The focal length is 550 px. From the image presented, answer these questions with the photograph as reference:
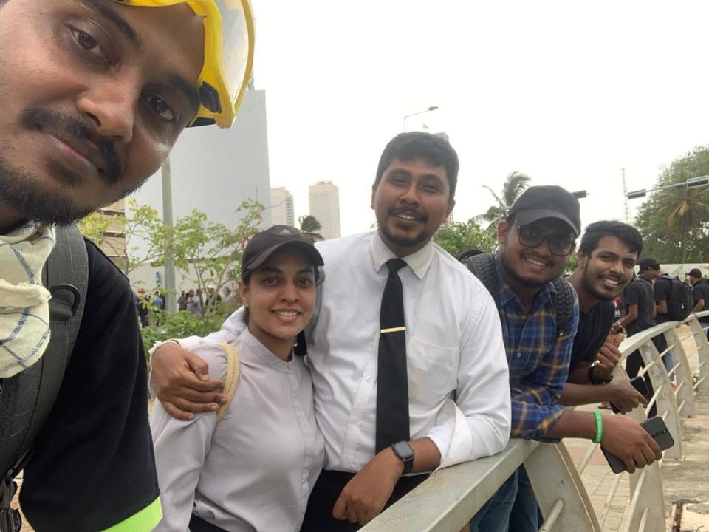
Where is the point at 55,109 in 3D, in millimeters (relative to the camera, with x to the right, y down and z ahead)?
(-514, -268, 943)

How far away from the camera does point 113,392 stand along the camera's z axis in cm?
128

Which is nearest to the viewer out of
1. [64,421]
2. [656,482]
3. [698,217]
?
[64,421]

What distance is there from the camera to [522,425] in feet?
6.01

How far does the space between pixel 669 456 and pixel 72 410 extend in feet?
17.2

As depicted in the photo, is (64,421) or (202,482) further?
(202,482)

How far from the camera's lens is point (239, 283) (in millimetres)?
2045

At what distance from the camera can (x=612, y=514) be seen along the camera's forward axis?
4.11m

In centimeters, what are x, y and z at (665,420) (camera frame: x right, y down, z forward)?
(271, 134, 479)

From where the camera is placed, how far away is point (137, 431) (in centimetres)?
135

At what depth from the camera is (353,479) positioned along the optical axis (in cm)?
166

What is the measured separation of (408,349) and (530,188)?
1154 millimetres

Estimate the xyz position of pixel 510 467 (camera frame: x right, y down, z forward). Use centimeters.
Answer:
(46, 59, 161)

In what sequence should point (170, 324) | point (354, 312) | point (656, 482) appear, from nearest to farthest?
point (354, 312) → point (656, 482) → point (170, 324)

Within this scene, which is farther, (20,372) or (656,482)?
(656,482)

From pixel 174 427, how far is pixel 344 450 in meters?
0.55

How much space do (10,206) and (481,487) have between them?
1144 mm

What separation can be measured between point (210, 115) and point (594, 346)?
2.43m

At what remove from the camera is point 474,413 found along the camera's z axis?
180 centimetres

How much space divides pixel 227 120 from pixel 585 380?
2.45 metres

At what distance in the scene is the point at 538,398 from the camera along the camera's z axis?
7.27 ft

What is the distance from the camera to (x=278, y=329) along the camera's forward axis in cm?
184

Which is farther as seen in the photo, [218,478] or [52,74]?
[218,478]
